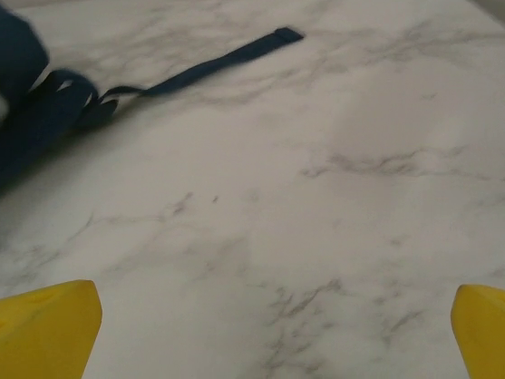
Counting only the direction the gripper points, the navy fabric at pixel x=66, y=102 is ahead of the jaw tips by 0.15 meters.
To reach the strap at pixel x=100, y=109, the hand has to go left.
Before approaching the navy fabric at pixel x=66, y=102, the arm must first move 0.13 meters left and 0.01 meters up.
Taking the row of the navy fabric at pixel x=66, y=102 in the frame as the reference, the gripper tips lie below it.
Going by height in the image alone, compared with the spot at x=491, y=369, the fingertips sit higher.
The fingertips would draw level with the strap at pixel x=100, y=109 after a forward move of 0.16 meters.
